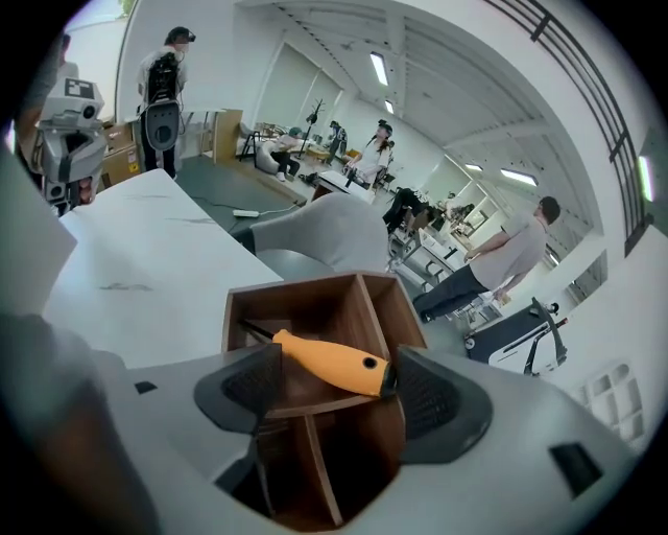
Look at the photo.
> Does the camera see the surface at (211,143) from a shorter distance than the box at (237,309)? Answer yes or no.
no
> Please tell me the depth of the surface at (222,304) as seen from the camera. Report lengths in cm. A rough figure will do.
17 cm
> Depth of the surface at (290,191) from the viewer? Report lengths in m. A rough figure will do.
2.26 m
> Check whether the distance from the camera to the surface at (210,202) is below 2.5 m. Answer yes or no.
yes
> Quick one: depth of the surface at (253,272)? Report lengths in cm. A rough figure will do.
22 cm
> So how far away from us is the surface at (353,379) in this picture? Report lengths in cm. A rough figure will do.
6 cm
